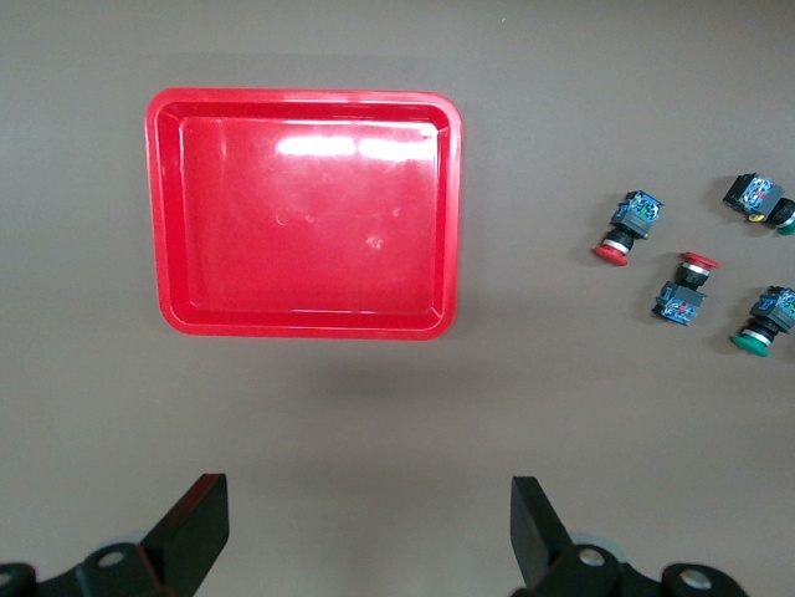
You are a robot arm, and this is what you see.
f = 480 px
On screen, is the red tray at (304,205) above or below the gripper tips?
Above.
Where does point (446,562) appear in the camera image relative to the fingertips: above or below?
Below.
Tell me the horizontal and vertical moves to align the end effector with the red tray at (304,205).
Left by 9.9 cm, up by 13.9 cm.
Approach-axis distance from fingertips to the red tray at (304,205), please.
Approximately 39.1 cm.
